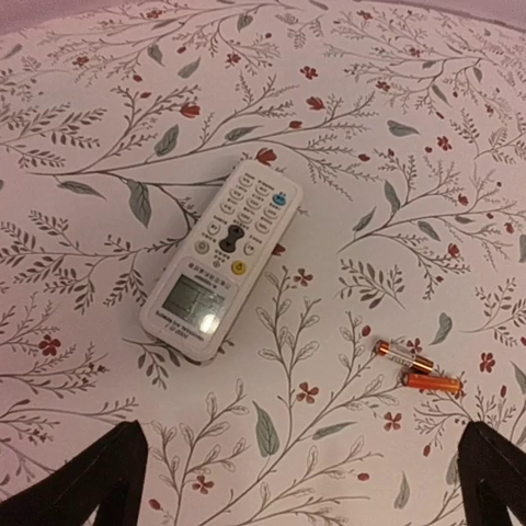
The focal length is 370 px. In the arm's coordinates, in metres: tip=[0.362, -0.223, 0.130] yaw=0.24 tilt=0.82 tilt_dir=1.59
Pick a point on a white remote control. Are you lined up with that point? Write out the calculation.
White remote control: pixel (198, 296)
Spot straight below the gripper: (253, 418)
Error right in the picture ≈ -0.036 m
Error up in the picture ≈ 0.068 m
Picture right, in the arm's axes = (cos(yaw), sin(yaw)) = (cos(0.24), sin(0.24)) = (0.971, 0.238)
Picture up, in the arm's axes = (-sin(yaw), cos(yaw)) = (-0.238, 0.971)
Move = error right · picture right + error up · picture up = -0.036 · (0.971, 0.238) + 0.068 · (-0.238, 0.971) = (-0.051, 0.057) m
Goal = tip + move = (0.362, -0.223) + (-0.051, 0.057) = (0.311, -0.166) m
Distance to move = √((-0.051)² + 0.057²) = 0.076 m
Lined up (within 0.02 m)? 0.076 ≥ 0.02, so no
